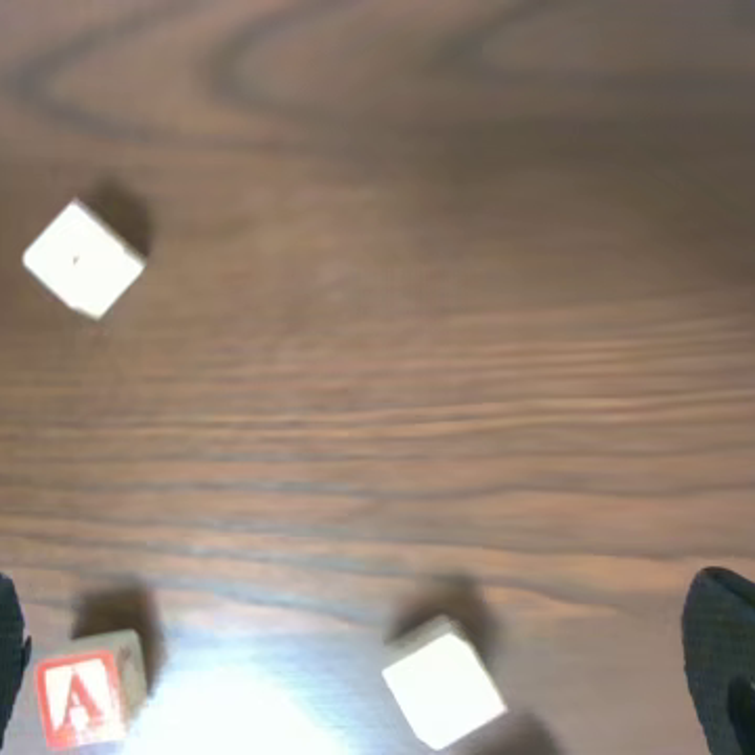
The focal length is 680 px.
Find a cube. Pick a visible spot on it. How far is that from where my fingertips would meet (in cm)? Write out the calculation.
Where the fingertips would meet: at (340, 624), depth ≈ 9.5 cm
Cube: at (439, 680), depth ≈ 25.0 cm
Ahead = object depth - fingertip depth = 25.0 - 9.5 = 15.5 cm
Right of the fingertips ≈ 3.6 cm
Down from the fingertips ≈ 7.8 cm
Distance = √(ahead² + right² + down²) = √(15.5² + 3.6² + 7.8²) = 17.7 cm
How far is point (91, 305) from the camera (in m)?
0.28
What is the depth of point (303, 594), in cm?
28.4
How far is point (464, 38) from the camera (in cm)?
30.6
